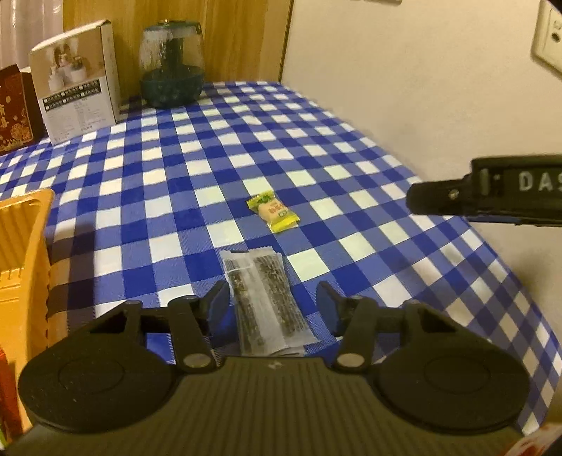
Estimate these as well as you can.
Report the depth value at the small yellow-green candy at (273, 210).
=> 24.6cm
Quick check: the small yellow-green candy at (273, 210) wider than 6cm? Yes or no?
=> No
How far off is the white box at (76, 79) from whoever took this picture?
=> 27.6cm
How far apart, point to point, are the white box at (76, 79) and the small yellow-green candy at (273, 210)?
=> 37.7cm
